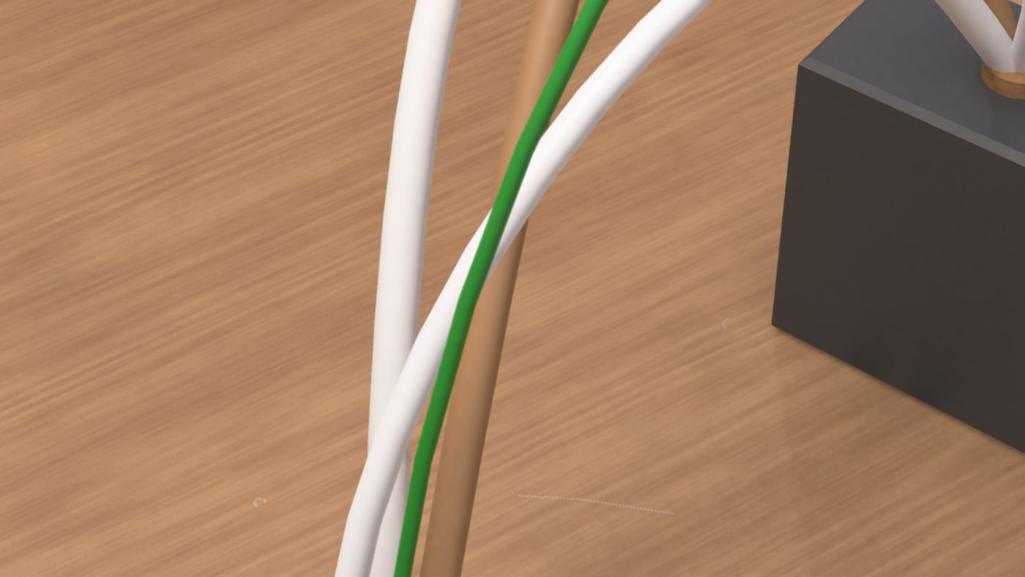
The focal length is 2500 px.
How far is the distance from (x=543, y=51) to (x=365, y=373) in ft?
0.721

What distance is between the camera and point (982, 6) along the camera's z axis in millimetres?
610

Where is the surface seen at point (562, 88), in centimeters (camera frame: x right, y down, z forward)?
(0.8, -3.4, 42.0)

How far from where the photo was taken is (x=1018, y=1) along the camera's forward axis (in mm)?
810

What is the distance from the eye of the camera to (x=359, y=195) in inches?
29.32

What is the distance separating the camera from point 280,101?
775 mm

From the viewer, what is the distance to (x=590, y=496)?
662mm

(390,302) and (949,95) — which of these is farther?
(949,95)

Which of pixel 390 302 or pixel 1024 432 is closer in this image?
pixel 390 302

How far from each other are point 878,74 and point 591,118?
18.5cm

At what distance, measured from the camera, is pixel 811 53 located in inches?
25.11

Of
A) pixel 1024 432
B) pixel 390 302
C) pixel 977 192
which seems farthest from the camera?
pixel 1024 432

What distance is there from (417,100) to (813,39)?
33.2 cm

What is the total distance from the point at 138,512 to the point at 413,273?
0.193 meters

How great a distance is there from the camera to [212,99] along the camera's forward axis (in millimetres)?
775

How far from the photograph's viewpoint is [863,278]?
66.9 cm

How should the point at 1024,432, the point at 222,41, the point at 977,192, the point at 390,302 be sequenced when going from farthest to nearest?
the point at 222,41 > the point at 1024,432 > the point at 977,192 > the point at 390,302

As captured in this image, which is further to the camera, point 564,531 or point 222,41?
point 222,41

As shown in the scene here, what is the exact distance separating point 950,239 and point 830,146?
3.9 centimetres

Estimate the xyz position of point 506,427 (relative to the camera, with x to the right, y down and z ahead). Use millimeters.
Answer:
(-2, 38, 679)

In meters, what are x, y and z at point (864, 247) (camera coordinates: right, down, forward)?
(0.093, -0.011, 0.661)

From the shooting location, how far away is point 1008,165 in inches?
24.10

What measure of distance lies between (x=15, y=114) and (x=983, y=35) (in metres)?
0.311
